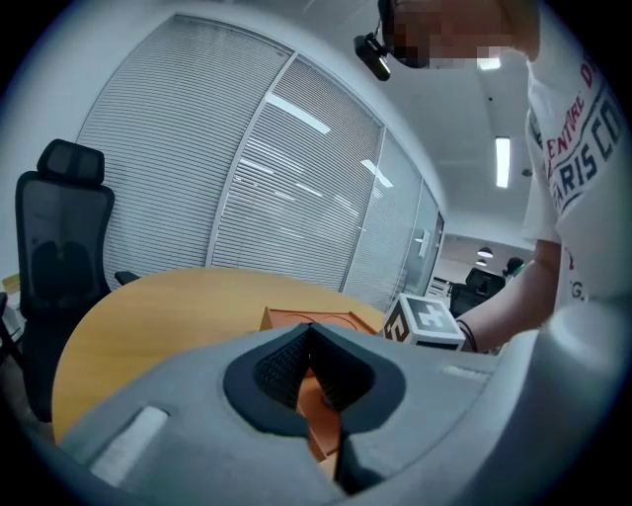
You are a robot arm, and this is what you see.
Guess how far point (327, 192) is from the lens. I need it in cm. 104
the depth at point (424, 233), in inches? 85
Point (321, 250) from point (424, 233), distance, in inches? 82
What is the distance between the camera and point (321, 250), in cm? 113
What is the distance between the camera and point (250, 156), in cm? 73
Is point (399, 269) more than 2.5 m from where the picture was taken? No.
